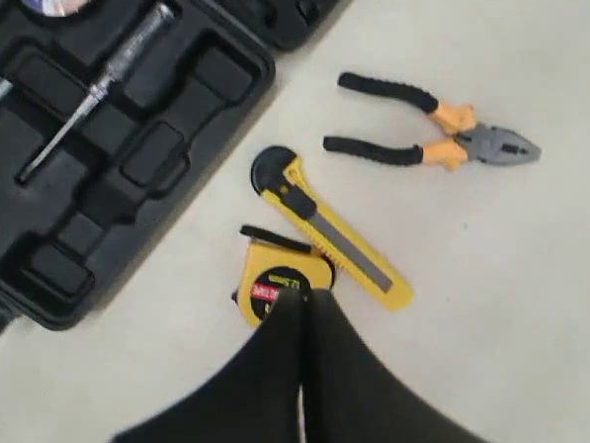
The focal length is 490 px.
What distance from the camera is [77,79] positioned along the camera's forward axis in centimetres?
30.5

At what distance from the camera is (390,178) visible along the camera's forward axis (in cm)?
33.5

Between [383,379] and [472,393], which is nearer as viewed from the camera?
[383,379]

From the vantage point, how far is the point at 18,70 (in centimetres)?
30.4

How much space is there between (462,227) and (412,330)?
80 millimetres

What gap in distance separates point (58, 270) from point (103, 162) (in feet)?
0.249

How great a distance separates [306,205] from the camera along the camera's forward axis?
0.320 m

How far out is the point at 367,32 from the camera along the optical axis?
324mm

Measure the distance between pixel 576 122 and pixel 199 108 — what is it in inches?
10.21

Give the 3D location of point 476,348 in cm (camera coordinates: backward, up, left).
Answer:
(-35.5, -9.1, -13.0)

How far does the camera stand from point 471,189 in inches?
13.40

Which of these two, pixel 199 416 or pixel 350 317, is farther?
pixel 350 317

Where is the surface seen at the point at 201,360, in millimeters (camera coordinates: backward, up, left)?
(-338, -95, 64)

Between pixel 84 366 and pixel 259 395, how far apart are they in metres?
0.302

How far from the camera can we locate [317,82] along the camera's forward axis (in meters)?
0.325

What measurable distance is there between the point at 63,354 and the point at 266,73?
227 millimetres

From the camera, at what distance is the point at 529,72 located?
1.098 feet

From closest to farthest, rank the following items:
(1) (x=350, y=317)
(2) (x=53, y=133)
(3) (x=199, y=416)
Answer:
1. (3) (x=199, y=416)
2. (2) (x=53, y=133)
3. (1) (x=350, y=317)

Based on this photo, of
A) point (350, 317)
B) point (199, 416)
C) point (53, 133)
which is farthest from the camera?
point (350, 317)

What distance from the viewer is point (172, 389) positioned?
338mm

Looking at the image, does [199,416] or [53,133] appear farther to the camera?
[53,133]

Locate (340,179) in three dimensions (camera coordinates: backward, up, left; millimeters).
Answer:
(-332, 29, -31)

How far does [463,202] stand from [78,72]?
0.873 ft
